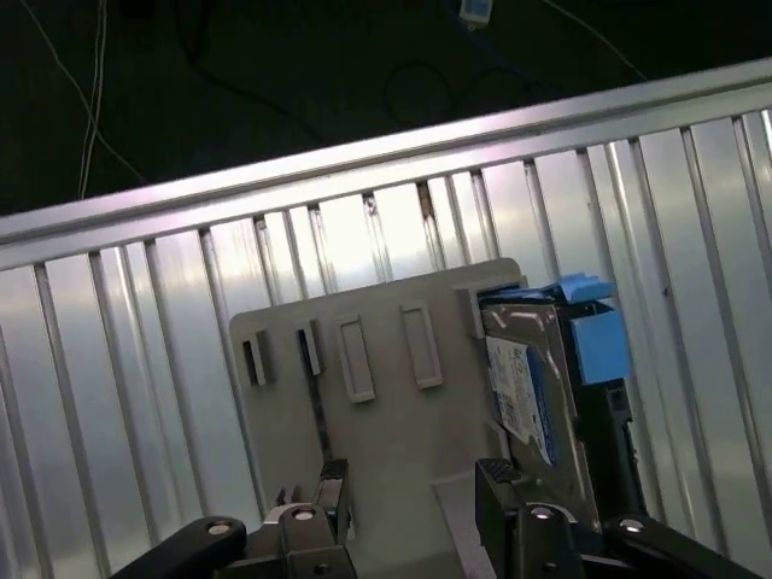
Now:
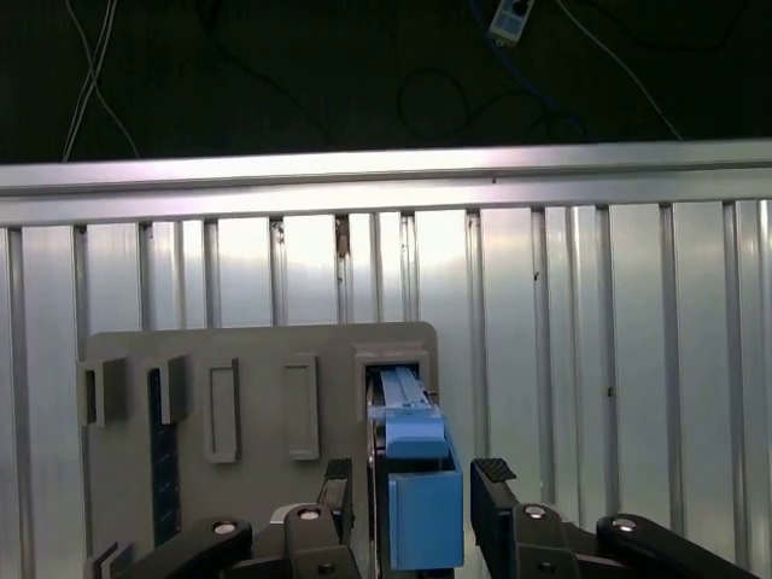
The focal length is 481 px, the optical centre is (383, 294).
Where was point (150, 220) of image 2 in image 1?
[261, 213]
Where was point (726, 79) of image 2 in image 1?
[687, 25]
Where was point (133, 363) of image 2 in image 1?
[271, 334]
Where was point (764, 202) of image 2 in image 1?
[765, 112]
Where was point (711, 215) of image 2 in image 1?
[723, 130]
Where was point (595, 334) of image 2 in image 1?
[646, 245]
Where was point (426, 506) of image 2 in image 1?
[600, 336]
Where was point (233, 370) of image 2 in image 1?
[359, 323]
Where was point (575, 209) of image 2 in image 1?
[612, 144]
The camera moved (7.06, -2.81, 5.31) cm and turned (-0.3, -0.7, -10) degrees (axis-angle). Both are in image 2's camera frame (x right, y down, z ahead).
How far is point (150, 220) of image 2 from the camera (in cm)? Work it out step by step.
Match in image 1: (261, 213)
Lens distortion: small
With the camera's turn undone = (261, 213) rotated by (0.3, 0.7, 10) degrees = (283, 191)
Shift in x = 283 - 150 = 133 px
Pixels from centre = 283 - 383 = -100 px
Depth = (focal length · move right - pixels from centre · move ahead) / shift = (481 · 7.06 - (-100) · 5.31) / 133 = (3395.86 - (-531)) / 133 = 3926.86 / 133 = 29.5 cm
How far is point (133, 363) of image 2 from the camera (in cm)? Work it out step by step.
Match in image 1: (271, 334)
Lens distortion: small
With the camera's turn undone = (271, 334) rotated by (0.3, 0.7, 10) degrees = (272, 312)
Shift in x = 272 - 133 = 139 px
Pixels from centre = 272 - 383 = -111 px
Depth = (focal length · move right - pixels from centre · move ahead) / shift = (481 · 7.06 - (-111) · 5.31) / 139 = (3395.86 - (-589.41)) / 139 = 3985.27 / 139 = 28.7 cm
